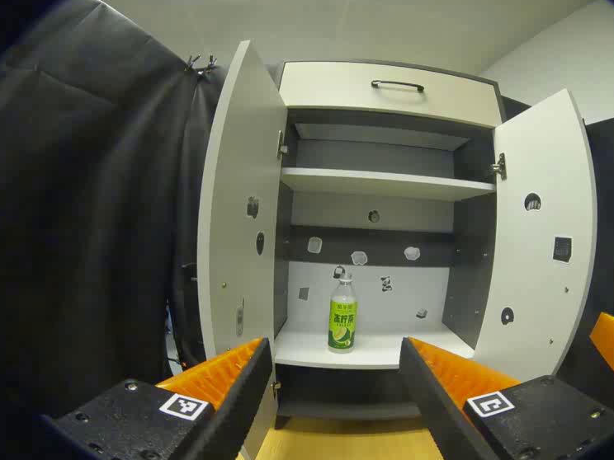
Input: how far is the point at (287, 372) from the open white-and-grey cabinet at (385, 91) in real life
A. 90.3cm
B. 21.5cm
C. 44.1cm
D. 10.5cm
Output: A. 90.3cm
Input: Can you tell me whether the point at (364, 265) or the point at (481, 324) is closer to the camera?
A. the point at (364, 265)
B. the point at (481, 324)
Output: B. the point at (481, 324)
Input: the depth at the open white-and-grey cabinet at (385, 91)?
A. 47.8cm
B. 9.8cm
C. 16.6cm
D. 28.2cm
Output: A. 47.8cm
